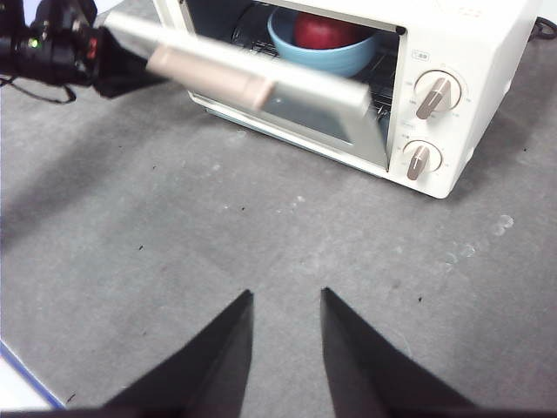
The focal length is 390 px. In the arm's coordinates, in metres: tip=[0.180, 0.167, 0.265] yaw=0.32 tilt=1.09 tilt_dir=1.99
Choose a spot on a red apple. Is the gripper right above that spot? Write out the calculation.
Red apple: at (326, 31)
Going straight down, the gripper lands: below the image
Offset right in the image ≈ 0.025 m
Offset up in the image ≈ 0.316 m
Image right, in the arm's axes = (cos(yaw), sin(yaw)) = (cos(0.32), sin(0.32)) = (0.949, 0.315)
Image up, in the arm's axes = (-sin(yaw), cos(yaw)) = (-0.315, 0.949)
Move = offset right × image right + offset up × image up = 0.025 × (0.949, 0.315) + 0.316 × (-0.315, 0.949) = (-0.076, 0.308) m
Target = tip + move = (0.180, 0.167) + (-0.076, 0.308) = (0.104, 0.475) m
Length of the move = √((-0.076)² + 0.308²) = 0.317 m
Lined up (within 0.02 m)? 0.317 ≥ 0.02, so no
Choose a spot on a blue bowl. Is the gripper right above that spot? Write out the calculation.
Blue bowl: at (325, 54)
Going straight down, the gripper lands: below the image
Offset right in the image ≈ 0.021 m
Offset up in the image ≈ 0.296 m
Image right, in the arm's axes = (cos(yaw), sin(yaw)) = (cos(0.32), sin(0.32)) = (0.949, 0.315)
Image up, in the arm's axes = (-sin(yaw), cos(yaw)) = (-0.315, 0.949)
Move = offset right × image right + offset up × image up = 0.021 × (0.949, 0.315) + 0.296 × (-0.315, 0.949) = (-0.073, 0.288) m
Target = tip + move = (0.180, 0.167) + (-0.073, 0.288) = (0.107, 0.455) m
Length of the move = √((-0.073)² + 0.288²) = 0.297 m
Lined up (within 0.02 m)? 0.297 ≥ 0.02, so no
